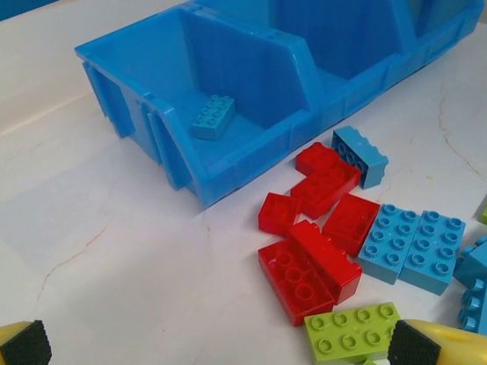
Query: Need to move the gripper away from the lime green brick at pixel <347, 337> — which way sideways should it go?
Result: left
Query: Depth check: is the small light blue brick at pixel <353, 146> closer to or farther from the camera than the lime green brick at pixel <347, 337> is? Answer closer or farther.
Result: farther
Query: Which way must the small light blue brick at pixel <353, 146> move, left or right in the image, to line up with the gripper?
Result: left
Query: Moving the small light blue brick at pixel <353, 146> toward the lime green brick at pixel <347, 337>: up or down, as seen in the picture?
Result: down
